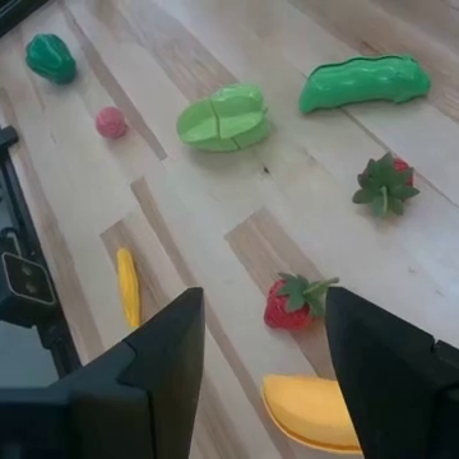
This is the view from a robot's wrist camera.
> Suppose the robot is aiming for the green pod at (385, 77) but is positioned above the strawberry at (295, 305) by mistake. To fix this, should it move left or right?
right
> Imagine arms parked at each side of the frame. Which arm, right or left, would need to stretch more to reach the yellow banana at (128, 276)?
right
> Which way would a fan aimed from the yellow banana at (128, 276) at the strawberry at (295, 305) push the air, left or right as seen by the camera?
right
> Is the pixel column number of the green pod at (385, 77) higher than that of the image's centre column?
yes
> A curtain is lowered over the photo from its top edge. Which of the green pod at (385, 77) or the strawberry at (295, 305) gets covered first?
the green pod
